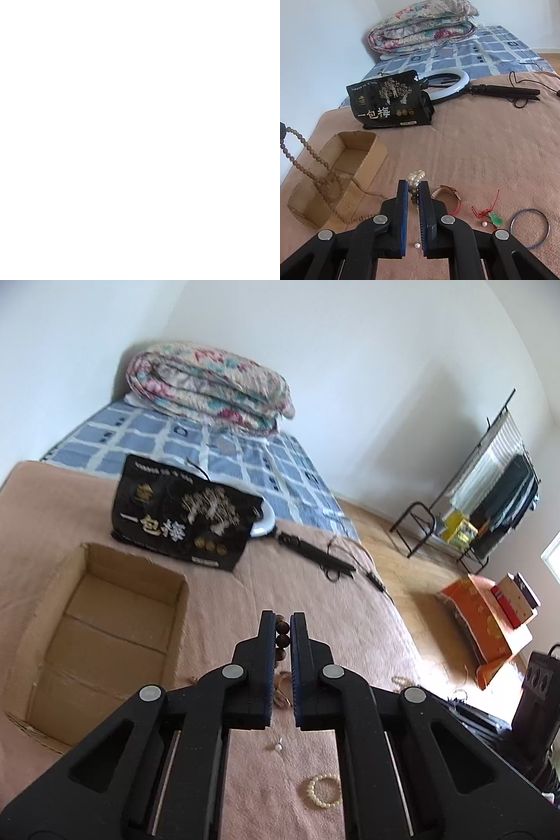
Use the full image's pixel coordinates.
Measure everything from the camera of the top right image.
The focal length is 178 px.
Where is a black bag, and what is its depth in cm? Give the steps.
Location: (390, 104)
Edge pixels: (385, 76), (396, 127)
Span in the image = √((396 − 385)² + (127 − 76)²) = 52 px
Real span ≈ 14.6 cm
Depth = focal length × real span / span in the image = 178 × 14.6 / 52 = 50.0 cm
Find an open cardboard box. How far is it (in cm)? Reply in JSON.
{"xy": [362, 134], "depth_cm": 44.1}
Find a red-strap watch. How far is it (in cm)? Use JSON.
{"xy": [451, 191], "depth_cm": 29.4}
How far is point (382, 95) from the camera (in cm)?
47.4
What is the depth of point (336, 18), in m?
0.82
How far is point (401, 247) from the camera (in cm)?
6.7
